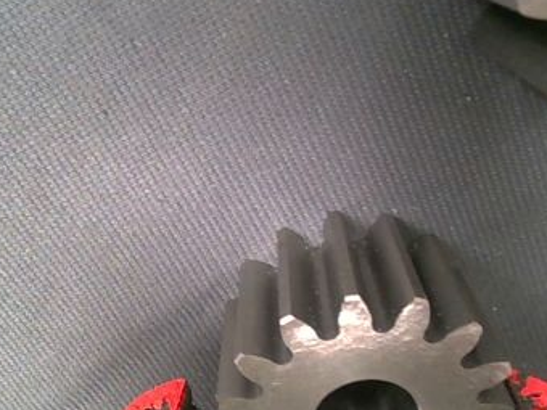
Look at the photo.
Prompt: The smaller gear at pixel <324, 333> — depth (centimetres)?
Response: Approximately 7.7 centimetres

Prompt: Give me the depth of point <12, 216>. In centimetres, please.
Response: Approximately 9.8 centimetres

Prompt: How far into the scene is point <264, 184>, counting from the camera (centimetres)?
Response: Approximately 9.6 centimetres

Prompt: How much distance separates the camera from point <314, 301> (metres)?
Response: Approximately 0.083 metres

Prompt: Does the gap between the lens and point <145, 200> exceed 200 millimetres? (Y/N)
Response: N

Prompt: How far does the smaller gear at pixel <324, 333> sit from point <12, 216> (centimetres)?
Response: Approximately 5.3 centimetres

